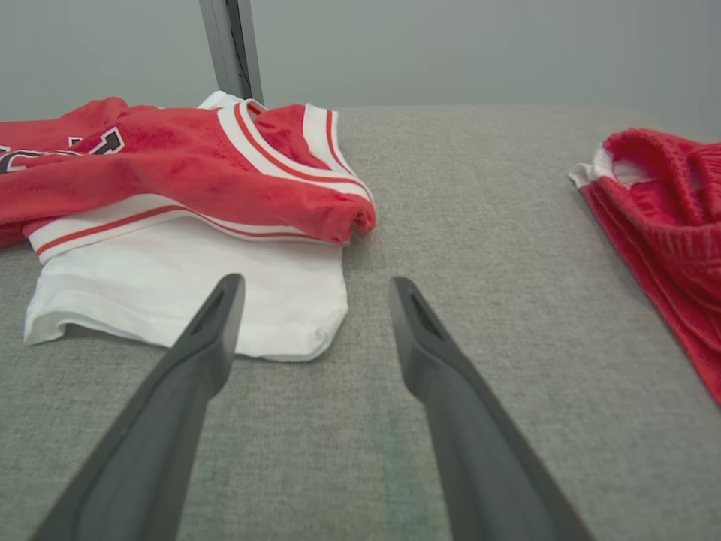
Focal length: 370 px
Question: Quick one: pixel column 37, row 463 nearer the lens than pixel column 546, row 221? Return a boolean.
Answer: True

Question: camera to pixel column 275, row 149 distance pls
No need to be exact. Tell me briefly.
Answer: That's 188 millimeters.

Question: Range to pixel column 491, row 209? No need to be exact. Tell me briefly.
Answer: 205 millimeters from the camera.

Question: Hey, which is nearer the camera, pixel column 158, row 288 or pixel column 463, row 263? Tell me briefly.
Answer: Pixel column 158, row 288 sits closer.

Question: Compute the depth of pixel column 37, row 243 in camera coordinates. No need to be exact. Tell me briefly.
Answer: Somewhere near 153 millimeters.

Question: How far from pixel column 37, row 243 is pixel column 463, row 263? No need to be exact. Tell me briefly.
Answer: Approximately 196 millimeters.

